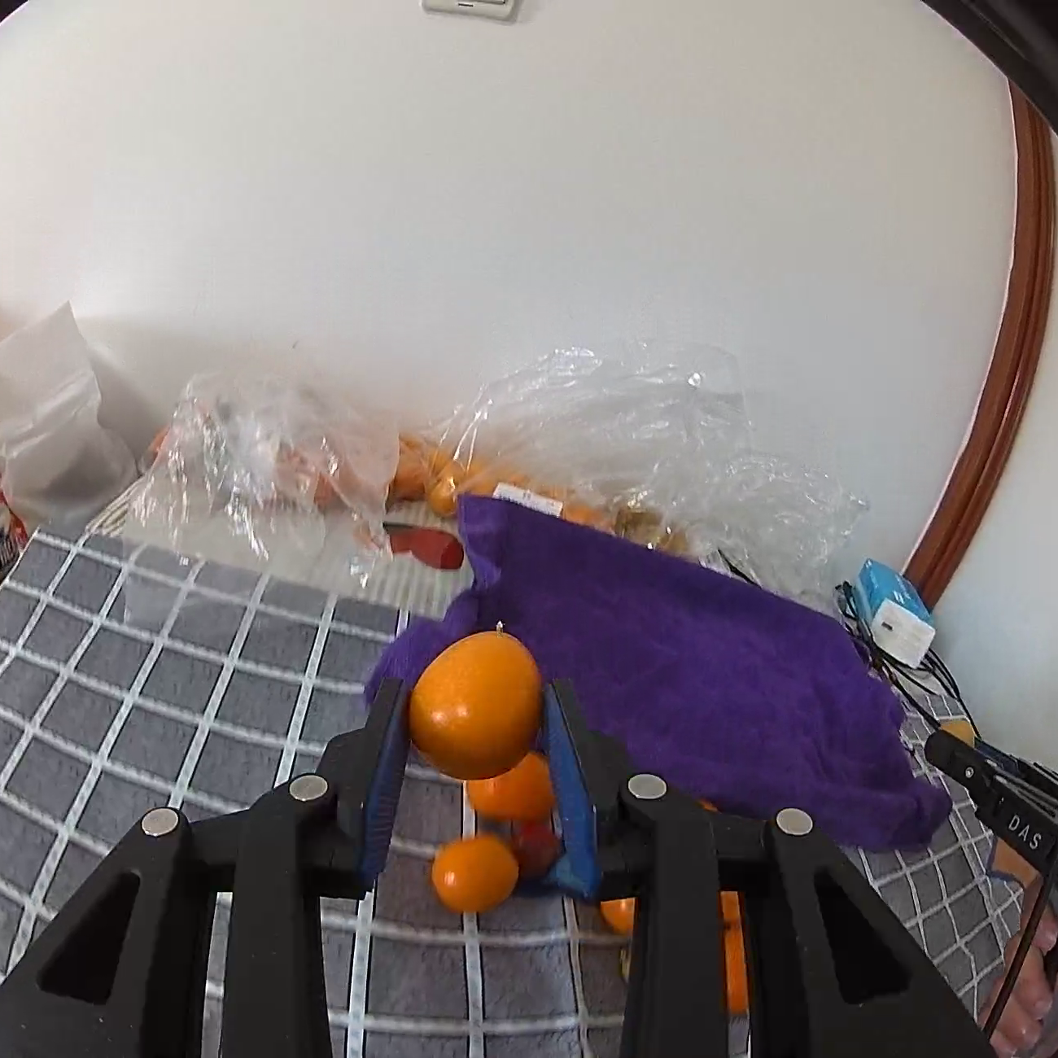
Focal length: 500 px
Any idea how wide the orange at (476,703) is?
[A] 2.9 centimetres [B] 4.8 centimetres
A
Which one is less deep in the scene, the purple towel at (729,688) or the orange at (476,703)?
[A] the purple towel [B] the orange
B
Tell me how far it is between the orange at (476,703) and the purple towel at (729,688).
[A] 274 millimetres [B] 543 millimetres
A
